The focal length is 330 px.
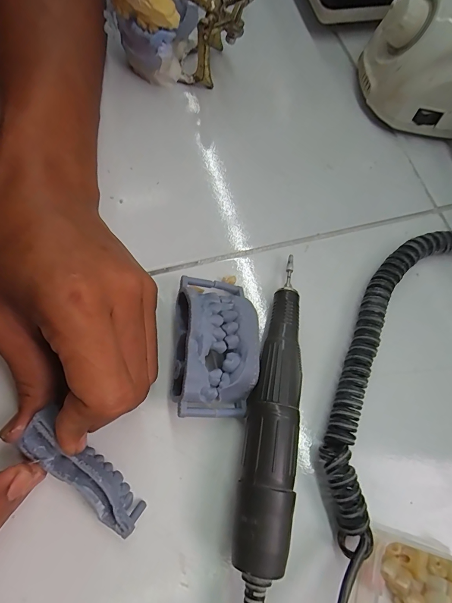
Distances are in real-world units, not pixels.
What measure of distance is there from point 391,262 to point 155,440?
0.604 ft

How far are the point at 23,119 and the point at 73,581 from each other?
248 millimetres

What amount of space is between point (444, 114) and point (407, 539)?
0.281 metres

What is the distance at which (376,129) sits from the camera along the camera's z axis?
0.280 meters

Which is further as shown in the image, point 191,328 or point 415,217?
point 415,217

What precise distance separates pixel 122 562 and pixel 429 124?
13.91 inches

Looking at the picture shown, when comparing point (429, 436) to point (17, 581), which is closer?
point (17, 581)

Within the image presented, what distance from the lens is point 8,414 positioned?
0.631ft

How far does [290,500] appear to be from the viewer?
162 mm

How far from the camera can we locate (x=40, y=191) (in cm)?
17.6

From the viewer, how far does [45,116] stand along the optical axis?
7.67 inches

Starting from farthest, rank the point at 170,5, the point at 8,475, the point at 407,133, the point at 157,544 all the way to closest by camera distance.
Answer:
the point at 407,133 → the point at 170,5 → the point at 157,544 → the point at 8,475

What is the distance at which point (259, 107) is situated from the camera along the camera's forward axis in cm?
40.8

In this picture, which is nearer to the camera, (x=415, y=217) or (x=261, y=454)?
(x=261, y=454)

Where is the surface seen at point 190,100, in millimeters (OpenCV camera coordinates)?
(-30, -173, 286)

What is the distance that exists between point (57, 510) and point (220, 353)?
0.120 m

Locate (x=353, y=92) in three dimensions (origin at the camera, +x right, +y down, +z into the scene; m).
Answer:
(0.109, -0.178, 0.283)

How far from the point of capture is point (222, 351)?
18.7cm

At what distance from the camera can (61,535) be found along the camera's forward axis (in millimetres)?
173

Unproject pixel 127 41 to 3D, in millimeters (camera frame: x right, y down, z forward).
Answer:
(-78, -206, 263)

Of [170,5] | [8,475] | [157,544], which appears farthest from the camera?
[170,5]

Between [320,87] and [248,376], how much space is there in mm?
296

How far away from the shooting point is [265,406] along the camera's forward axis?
0.572 feet
